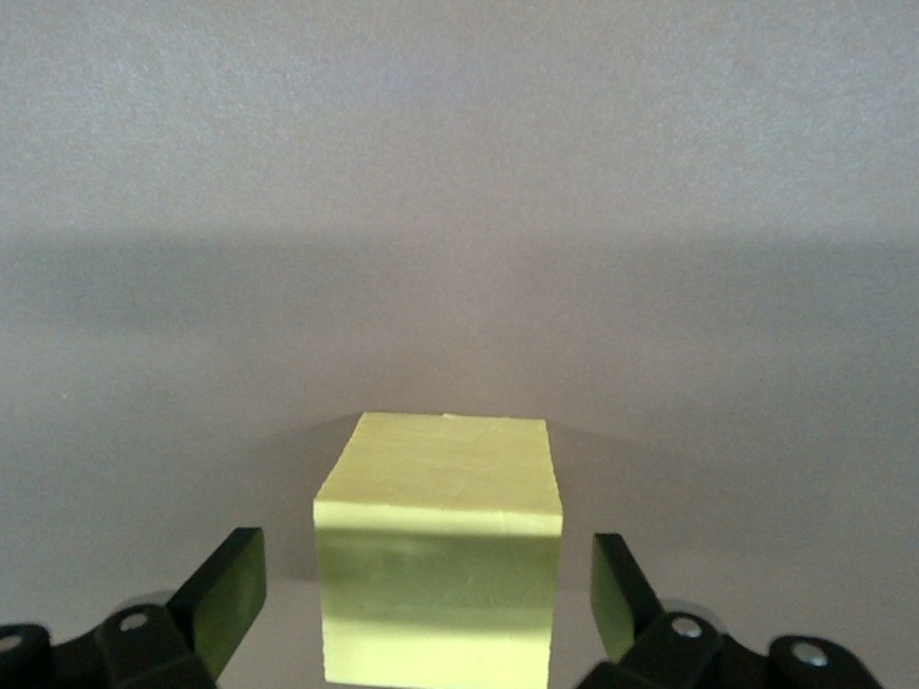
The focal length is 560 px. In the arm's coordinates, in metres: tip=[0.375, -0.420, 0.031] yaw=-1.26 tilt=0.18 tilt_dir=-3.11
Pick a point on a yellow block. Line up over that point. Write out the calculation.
Yellow block: at (438, 546)
Going straight down, the gripper lands at: (429, 560)
Error right in the picture ≈ 0.005 m
Error up in the picture ≈ 0.020 m
Picture right, in the arm's axes = (cos(yaw), sin(yaw)) = (cos(-1.26), sin(-1.26)) = (0.306, -0.952)
Picture up, in the arm's axes = (-sin(yaw), cos(yaw)) = (0.952, 0.306)
Move = error right × picture right + error up × picture up = 0.005 × (0.306, -0.952) + 0.020 × (0.952, 0.306) = (0.021, 0.001) m
Target = tip + move = (0.375, -0.420) + (0.021, 0.001) = (0.396, -0.419) m
Length of the move = √(0.021² + 0.001²) = 0.021 m
Lined up to begin with (within 0.02 m)? 0.021 ≥ 0.02, so no
